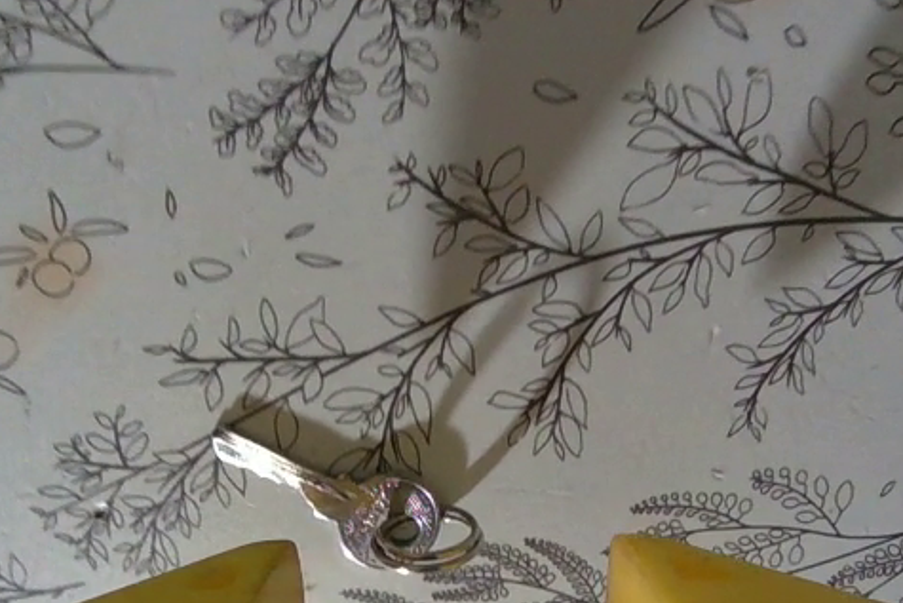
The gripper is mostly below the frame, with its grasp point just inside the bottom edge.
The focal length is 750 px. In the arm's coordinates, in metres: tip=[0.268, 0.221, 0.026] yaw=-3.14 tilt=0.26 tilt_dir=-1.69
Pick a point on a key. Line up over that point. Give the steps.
Key: pixel (360, 508)
Spot straight below the gripper: (453, 522)
Gap right in the image ≈ -0.013 m
Gap up in the image ≈ 0.002 m
Image right, in the arm's axes = (cos(yaw), sin(yaw)) = (cos(-3.14), sin(-3.14)) = (-1.000, -0.002)
Image up, in the arm's axes = (-sin(yaw), cos(yaw)) = (0.002, -1.000)
Move = gap right * image right + gap up * image up = -0.013 * (-1.000, -0.002) + 0.002 * (0.002, -1.000) = (0.013, -0.002) m
New position = tip + move = (0.268, 0.221) + (0.013, -0.002) = (0.281, 0.219) m
Distance to move = sqrt(0.013^2 + (-0.002)^2) = 0.013 m
Already lined up (within 0.02 m)? 0.013 < 0.02, so yes
